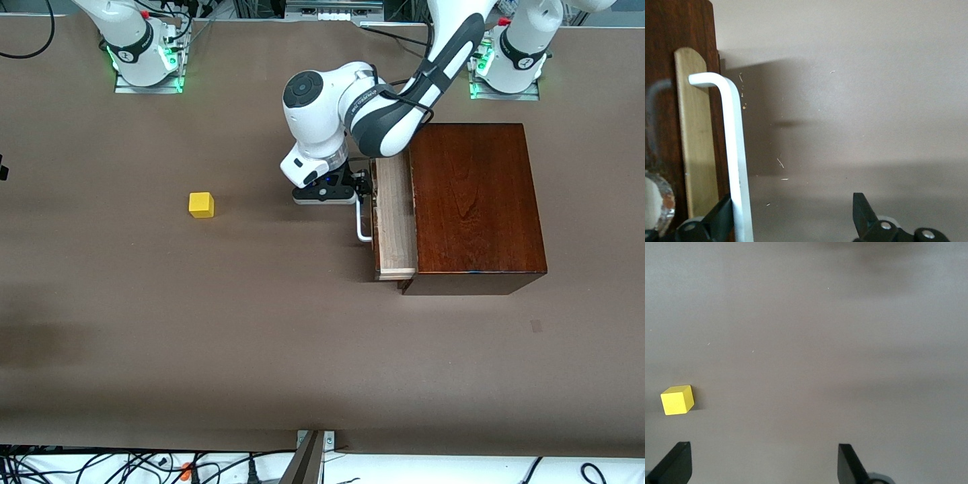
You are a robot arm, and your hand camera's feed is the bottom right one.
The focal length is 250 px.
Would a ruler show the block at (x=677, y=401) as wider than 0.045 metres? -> Yep.
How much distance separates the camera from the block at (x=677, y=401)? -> 0.532 metres.
